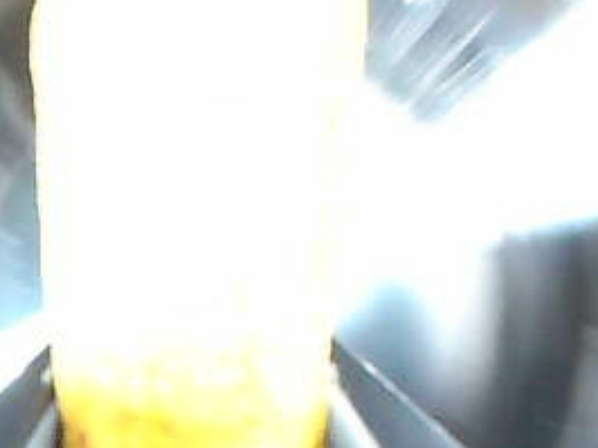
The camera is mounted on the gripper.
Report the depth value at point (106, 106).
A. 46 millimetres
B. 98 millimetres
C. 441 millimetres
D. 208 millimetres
B

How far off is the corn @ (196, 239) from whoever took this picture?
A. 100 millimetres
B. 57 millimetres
A

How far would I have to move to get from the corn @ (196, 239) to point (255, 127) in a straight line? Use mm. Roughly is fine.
13 millimetres

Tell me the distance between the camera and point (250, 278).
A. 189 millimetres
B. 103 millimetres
B

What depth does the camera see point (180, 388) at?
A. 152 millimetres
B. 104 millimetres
B

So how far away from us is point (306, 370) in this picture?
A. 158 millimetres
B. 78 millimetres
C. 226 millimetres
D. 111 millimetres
D

